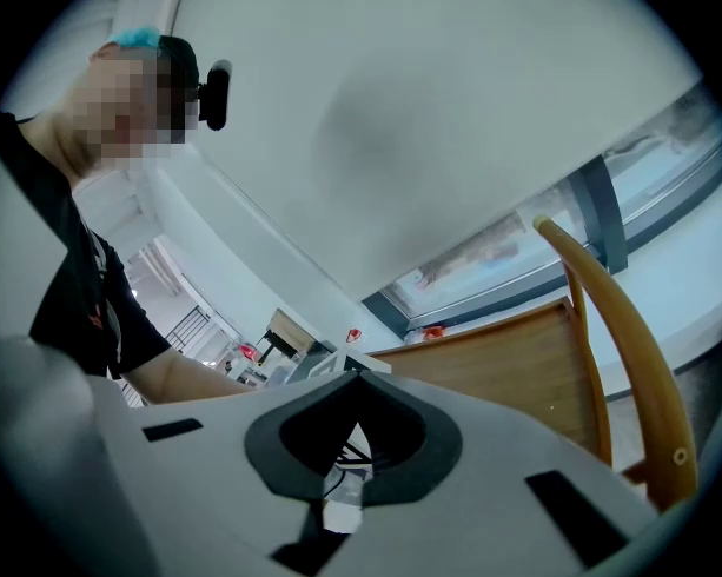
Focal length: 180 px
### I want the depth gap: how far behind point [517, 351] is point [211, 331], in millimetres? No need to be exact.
roughly 5166 millimetres

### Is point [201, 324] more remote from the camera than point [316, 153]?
yes

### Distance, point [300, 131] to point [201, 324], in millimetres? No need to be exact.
roughly 7750 millimetres

